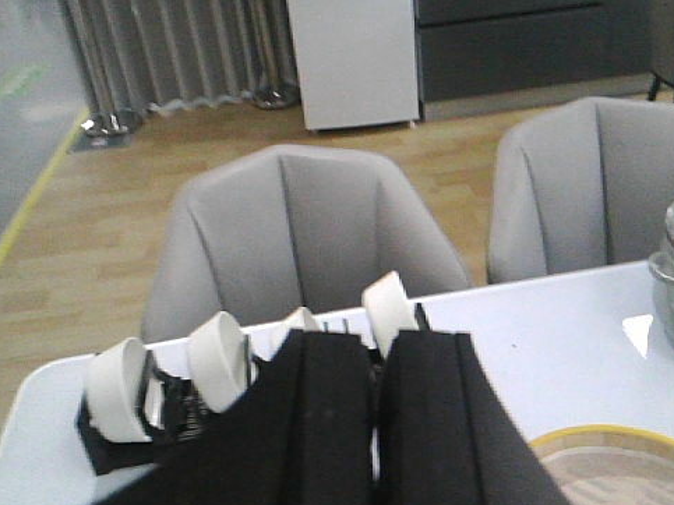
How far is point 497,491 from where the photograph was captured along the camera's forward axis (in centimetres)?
7.6

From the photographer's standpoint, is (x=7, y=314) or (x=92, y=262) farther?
(x=92, y=262)

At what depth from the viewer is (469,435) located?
8.6 cm

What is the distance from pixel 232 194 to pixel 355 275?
0.762 ft

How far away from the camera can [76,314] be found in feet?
8.14

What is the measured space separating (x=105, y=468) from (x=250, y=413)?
75.9 cm

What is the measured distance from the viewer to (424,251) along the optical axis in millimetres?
1030

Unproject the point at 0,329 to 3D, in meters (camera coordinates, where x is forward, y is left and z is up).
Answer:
(2.456, 1.151, -0.263)

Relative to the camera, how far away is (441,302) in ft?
3.19

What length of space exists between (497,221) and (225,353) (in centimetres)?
52.1

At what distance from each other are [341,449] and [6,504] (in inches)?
31.44

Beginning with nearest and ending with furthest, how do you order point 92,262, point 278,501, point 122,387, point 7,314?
1. point 278,501
2. point 122,387
3. point 7,314
4. point 92,262

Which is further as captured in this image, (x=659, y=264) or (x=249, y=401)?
(x=659, y=264)

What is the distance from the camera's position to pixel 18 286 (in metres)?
2.69

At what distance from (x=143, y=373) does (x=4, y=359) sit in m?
1.74

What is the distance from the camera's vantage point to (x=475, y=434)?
86 mm

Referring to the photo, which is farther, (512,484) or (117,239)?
(117,239)

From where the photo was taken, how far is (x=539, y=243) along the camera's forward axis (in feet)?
3.64

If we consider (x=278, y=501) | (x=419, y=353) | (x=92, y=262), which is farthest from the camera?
(x=92, y=262)

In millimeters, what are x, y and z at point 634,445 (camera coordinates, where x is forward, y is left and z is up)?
(574, -251, -163)

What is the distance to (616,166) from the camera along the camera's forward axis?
1.13 m

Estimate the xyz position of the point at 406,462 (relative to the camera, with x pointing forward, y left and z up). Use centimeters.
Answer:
(8.1, -0.8, -2.5)

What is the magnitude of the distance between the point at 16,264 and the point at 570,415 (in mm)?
2581
